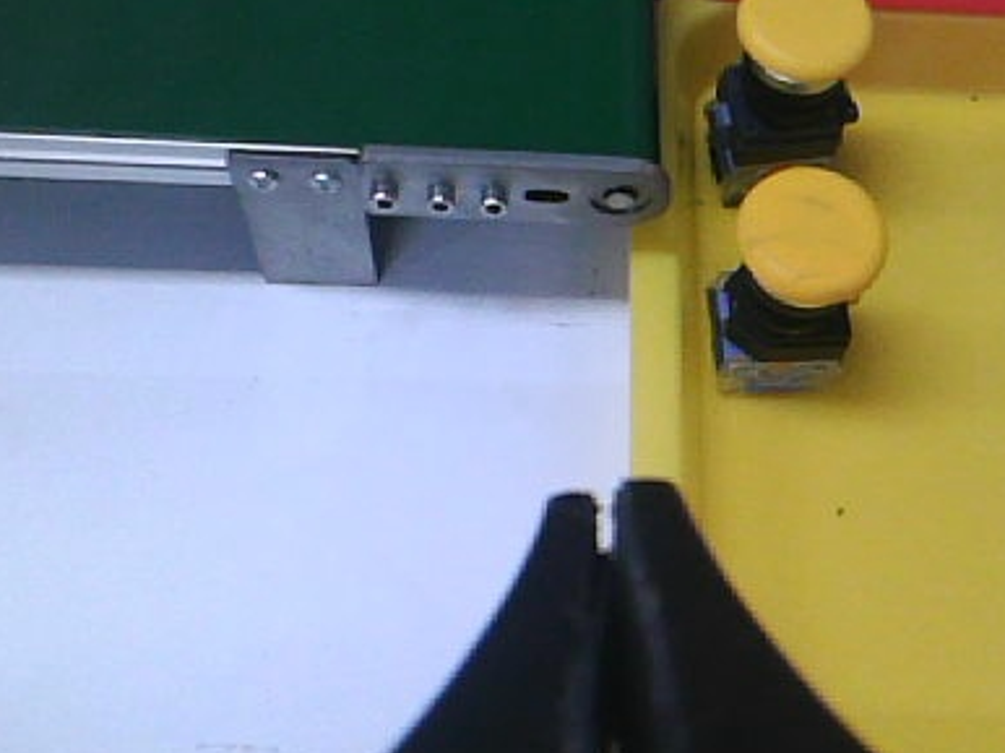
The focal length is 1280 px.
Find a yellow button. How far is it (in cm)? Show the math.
Position in the image: (811, 230)
Edges: (738, 237), (886, 237)
Span in the image = 886 − 738 = 148 px
Real span ≈ 3.7 cm
Distance from the camera = focal length × real span ÷ span in the image = 1280 × 3.7 ÷ 148 = 32.0 cm
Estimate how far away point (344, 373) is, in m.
0.372
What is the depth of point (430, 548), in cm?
34.7
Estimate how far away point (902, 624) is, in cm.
34.3
